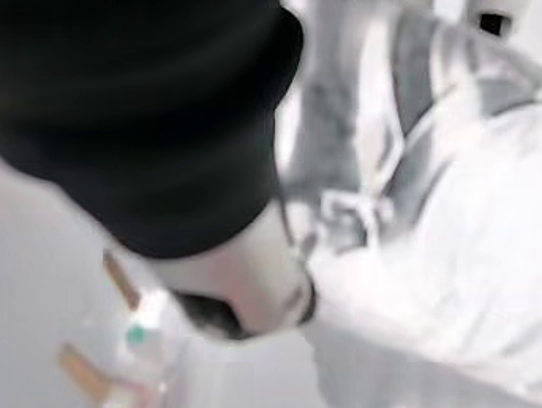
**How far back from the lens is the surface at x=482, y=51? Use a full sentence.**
The range from the camera to the surface at x=482, y=51 is 9.4 centimeters.

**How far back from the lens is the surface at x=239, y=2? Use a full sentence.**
The range from the camera to the surface at x=239, y=2 is 5.8 centimeters.

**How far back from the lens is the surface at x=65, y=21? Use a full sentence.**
The range from the camera to the surface at x=65, y=21 is 5.6 centimeters.

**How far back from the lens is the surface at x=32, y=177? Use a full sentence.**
The range from the camera to the surface at x=32, y=177 is 7.3 centimeters.

